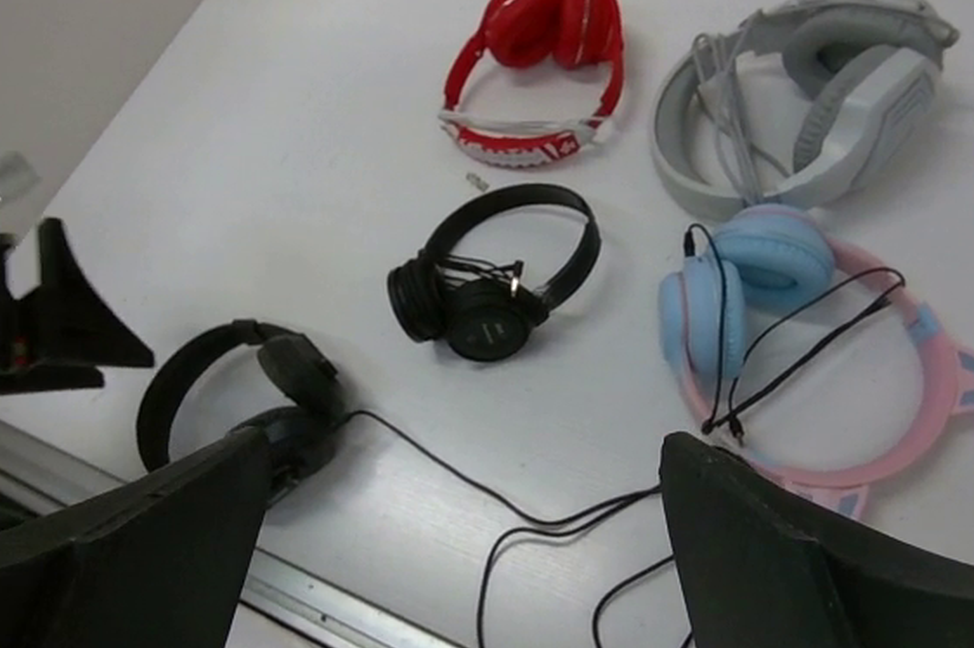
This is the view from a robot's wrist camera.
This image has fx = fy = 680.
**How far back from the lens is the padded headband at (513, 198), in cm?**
From the lens, the padded headband at (513, 198) is about 61.6 centimetres away.

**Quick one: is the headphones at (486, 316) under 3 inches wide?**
Nope.

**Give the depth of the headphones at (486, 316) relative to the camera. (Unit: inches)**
The headphones at (486, 316) has a depth from the camera of 20.7 inches.

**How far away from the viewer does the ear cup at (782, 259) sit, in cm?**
The range from the camera to the ear cup at (782, 259) is 46.3 centimetres.

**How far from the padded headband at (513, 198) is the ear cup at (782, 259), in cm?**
A straight line from the ear cup at (782, 259) to the padded headband at (513, 198) would be 24.7 centimetres long.

